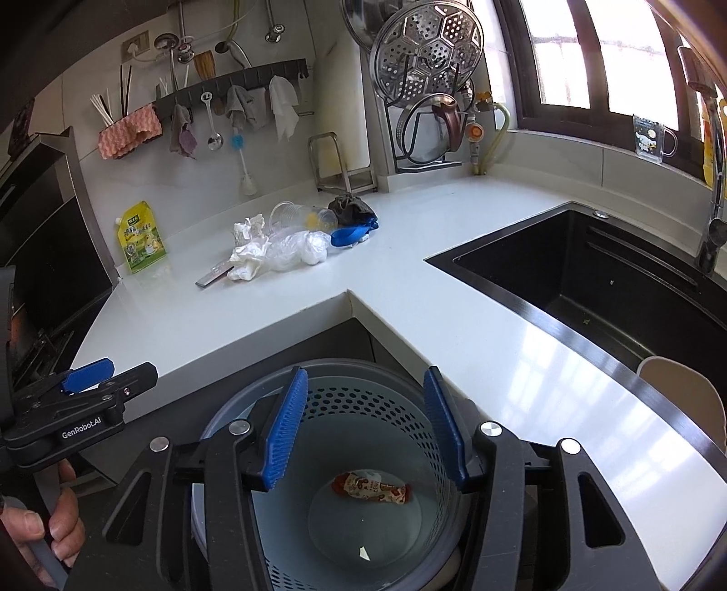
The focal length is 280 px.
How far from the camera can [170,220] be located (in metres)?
0.617

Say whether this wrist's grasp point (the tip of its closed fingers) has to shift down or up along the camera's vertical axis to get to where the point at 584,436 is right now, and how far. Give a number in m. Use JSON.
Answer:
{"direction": "down", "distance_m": 0.040}

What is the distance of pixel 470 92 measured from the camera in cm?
53.5

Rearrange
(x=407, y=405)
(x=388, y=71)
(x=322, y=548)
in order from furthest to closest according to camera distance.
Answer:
(x=388, y=71), (x=322, y=548), (x=407, y=405)

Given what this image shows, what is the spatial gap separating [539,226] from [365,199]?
0.377m

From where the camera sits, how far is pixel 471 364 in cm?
18.5

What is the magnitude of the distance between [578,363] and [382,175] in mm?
585

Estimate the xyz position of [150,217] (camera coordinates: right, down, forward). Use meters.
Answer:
(-0.590, -0.255, 0.571)

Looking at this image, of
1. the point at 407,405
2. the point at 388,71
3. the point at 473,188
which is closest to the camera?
the point at 407,405

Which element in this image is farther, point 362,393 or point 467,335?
point 362,393

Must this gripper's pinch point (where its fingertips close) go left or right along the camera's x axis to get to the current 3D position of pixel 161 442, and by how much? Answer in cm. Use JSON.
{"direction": "left", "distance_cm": 6.5}

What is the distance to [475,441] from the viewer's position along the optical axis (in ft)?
0.244

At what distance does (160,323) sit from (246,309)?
0.509ft

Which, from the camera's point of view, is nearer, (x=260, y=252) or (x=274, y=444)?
(x=274, y=444)

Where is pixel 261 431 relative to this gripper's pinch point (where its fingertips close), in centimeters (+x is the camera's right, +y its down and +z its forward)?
(-3.4, 0.2, -5.0)

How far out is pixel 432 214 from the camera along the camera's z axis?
0.446 metres

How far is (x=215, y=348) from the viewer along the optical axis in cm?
24.9

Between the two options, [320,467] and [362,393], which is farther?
[320,467]

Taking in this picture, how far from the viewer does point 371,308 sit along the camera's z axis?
0.852ft

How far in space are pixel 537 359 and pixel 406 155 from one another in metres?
0.531

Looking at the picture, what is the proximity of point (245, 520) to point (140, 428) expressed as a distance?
0.326 metres

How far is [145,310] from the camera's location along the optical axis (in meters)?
0.363

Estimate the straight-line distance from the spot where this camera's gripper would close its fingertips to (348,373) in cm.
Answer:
17.3

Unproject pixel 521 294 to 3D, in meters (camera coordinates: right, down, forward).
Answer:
(0.262, -0.026, 0.417)

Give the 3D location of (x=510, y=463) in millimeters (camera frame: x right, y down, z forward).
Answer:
(40, 42, 61)

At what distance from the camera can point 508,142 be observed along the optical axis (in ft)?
1.879

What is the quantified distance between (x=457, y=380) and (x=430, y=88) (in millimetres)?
610
